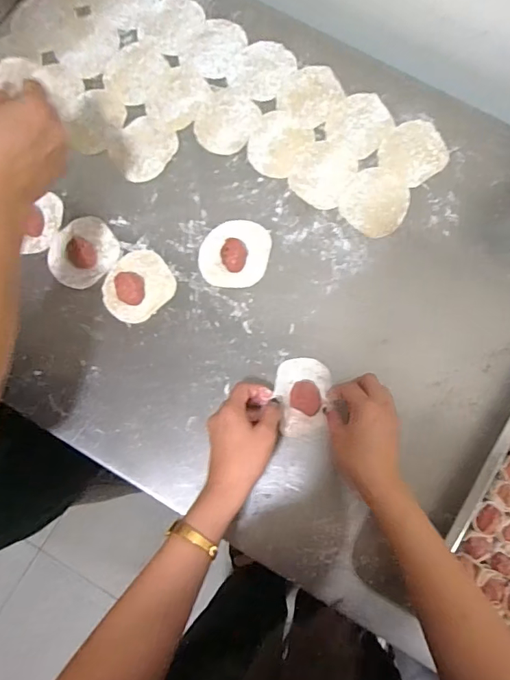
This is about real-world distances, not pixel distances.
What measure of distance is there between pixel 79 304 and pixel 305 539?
37.6 cm

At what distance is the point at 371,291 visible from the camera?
549 mm

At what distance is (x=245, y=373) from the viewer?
21.37 inches

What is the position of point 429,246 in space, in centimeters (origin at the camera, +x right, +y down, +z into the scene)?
(21.1, -10.9, 55.4)

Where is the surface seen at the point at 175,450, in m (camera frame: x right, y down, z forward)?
(-0.087, 0.129, 0.532)

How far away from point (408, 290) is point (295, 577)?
0.35 meters

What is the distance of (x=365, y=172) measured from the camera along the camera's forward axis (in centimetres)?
58.9

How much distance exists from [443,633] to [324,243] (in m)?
0.43

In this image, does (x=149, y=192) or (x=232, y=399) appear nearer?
(x=232, y=399)

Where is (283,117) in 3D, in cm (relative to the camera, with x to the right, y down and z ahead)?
(4.0, -27.5, 62.1)

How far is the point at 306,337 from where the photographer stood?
546 mm

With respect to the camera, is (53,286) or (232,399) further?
(53,286)

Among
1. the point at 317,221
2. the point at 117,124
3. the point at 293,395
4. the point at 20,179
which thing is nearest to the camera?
the point at 20,179

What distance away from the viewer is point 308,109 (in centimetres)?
62.1

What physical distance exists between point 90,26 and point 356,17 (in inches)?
13.65

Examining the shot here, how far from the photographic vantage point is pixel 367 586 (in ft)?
1.51

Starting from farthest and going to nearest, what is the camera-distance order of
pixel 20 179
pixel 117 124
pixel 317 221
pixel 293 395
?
pixel 117 124
pixel 317 221
pixel 293 395
pixel 20 179

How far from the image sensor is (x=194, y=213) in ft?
1.99

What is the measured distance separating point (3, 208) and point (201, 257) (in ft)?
0.71

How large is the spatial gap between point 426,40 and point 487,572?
61.0 cm

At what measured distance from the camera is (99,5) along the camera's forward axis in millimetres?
691

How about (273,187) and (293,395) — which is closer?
(293,395)

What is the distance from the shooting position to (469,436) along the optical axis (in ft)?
1.64
